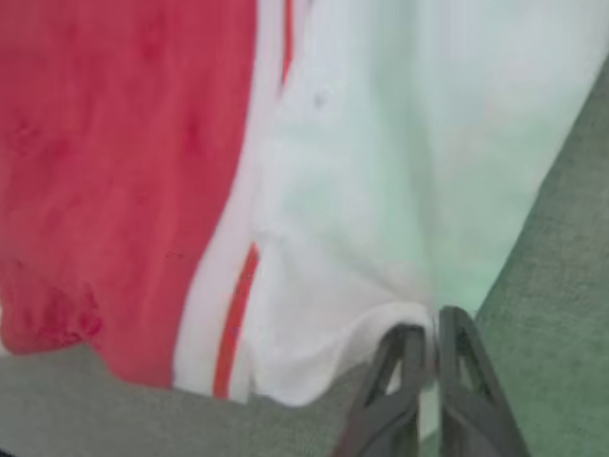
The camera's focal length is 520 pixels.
What's the distance from my viewpoint to the point at [543, 16]?

~10 cm.

What's the camera depth reading for the point at [209, 142]?

~13 cm.

What's the distance from my viewpoint to the point at [13, 164]?

~16 cm.

Estimate depth: the point at [19, 178].

~16 cm.

The point at [193, 121] is how far from the camera?

~13 cm.

Which of the point at [601, 205] and the point at [270, 64] is at the front, depth-wise?

The point at [601, 205].

What distance separates the point at [209, 142] from the point at [13, 164]?

~7 cm.

